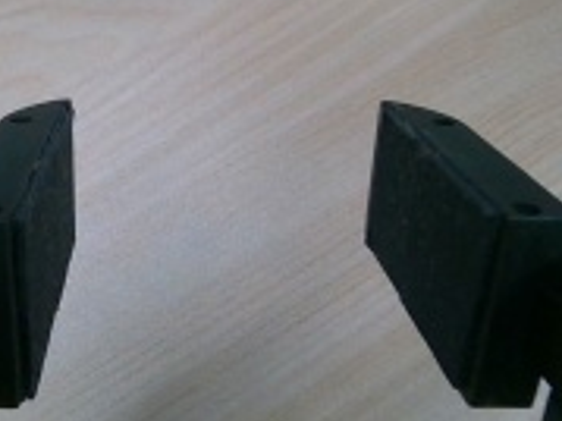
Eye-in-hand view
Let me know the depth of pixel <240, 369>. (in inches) Approx. 5.5 in.
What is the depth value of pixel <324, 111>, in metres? Approx. 0.171 m.
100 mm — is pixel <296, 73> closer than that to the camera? No.
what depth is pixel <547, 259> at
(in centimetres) Approx. 8.3 cm.
